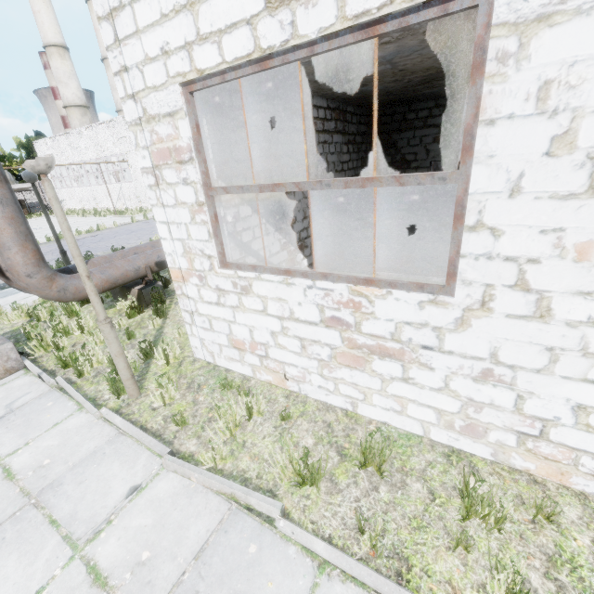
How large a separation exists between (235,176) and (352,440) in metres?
4.52

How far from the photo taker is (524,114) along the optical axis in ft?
6.40

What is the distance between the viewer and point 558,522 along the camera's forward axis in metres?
2.56

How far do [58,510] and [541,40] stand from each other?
551 centimetres

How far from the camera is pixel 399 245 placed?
29.8ft

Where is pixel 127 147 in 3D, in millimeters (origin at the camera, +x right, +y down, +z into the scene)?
(-15131, -13390, 26531)

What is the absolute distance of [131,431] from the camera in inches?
148

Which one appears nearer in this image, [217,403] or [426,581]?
[426,581]

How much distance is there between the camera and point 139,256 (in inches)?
290

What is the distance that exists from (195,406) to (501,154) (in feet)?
14.5

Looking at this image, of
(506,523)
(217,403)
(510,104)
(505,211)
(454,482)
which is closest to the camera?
(510,104)

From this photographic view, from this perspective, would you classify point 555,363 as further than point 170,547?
No

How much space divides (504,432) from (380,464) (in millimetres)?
1254

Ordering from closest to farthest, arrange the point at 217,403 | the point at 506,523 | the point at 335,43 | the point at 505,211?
the point at 505,211 → the point at 335,43 → the point at 506,523 → the point at 217,403

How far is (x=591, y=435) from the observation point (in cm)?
253

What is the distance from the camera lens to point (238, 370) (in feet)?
15.9

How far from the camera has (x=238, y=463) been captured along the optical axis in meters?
3.36

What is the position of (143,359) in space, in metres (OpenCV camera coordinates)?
(-2.76, 1.13, 5.34)

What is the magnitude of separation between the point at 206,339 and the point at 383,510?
135 inches

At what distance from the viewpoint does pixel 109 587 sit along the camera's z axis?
2.44 metres

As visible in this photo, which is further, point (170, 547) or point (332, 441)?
point (332, 441)

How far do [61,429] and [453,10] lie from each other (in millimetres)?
6037

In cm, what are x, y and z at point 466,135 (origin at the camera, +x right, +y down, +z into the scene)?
(124, -119, 218)
